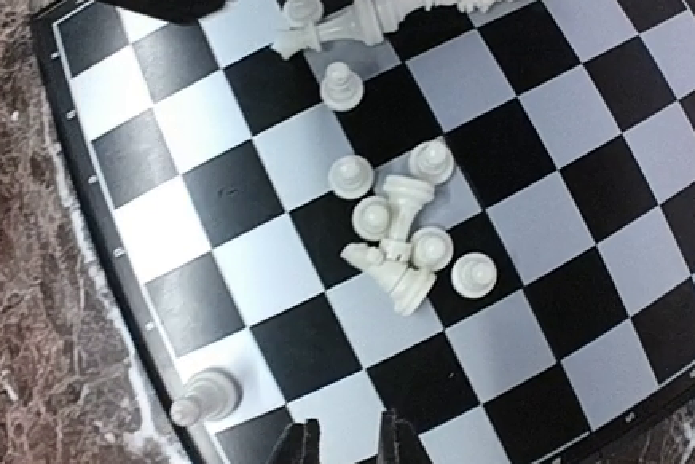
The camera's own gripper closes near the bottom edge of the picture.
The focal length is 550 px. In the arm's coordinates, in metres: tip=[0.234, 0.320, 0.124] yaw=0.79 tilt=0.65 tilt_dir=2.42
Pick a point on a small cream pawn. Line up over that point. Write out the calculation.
Small cream pawn: at (474, 276)
Spot straight below the gripper: (362, 365)
Gap right in the picture ≈ 0.039 m
Gap up in the picture ≈ 0.032 m
Picture right, in the arm's axes = (cos(yaw), sin(yaw)) = (cos(0.79), sin(0.79)) = (0.704, 0.710)
Picture up, in the arm's axes = (-sin(yaw), cos(yaw)) = (-0.710, 0.704)
Move = gap right × picture right + gap up × picture up = 0.039 × (0.704, 0.710) + 0.032 × (-0.710, 0.704) = (0.005, 0.050) m
Target = tip + move = (0.234, 0.320) + (0.005, 0.050) = (0.239, 0.370) m
Distance to move = √(0.005² + 0.050²) = 0.050 m
Lined up before the move (within 0.02 m)? 0.050 ≥ 0.02, so no
